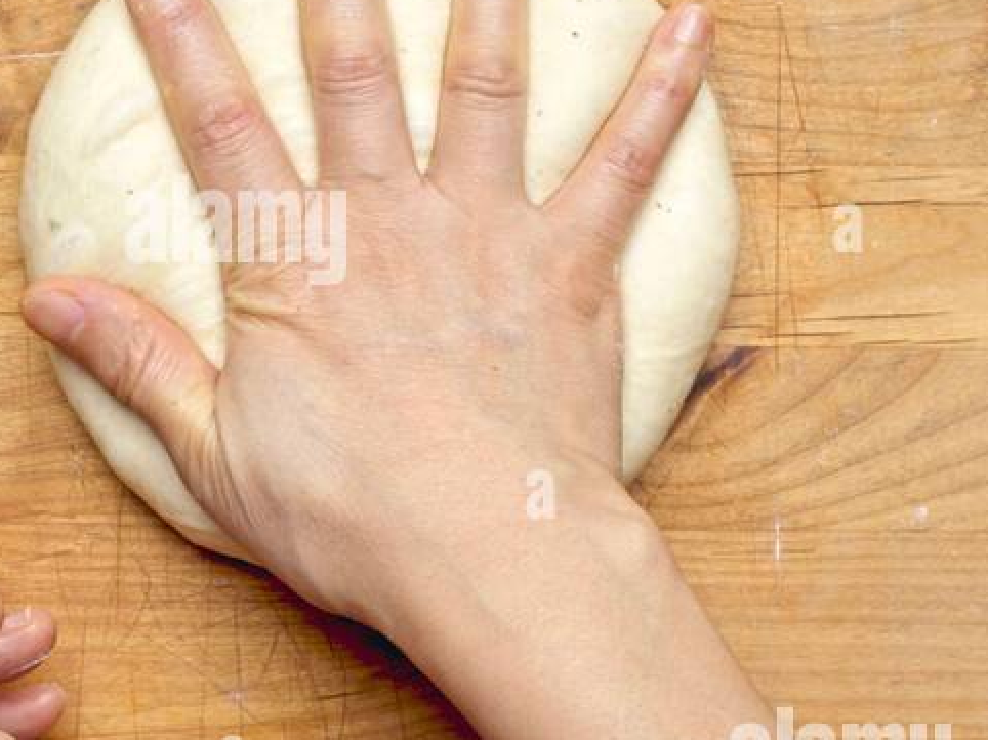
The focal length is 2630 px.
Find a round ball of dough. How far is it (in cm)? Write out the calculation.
Position in the image: (263, 21)
Endpoints: (23, 177), (722, 134)
Apparent size = √((722 − 23)² + (177 − 134)²) = 700 px
Actual size ≈ 16.8 cm
Depth = focal length × actual size ÷ apparent size = 2630 × 16.8 ÷ 700 = 63.1 cm
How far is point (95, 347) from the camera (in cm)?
62.3
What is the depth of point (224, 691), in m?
0.659
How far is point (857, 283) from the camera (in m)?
0.665
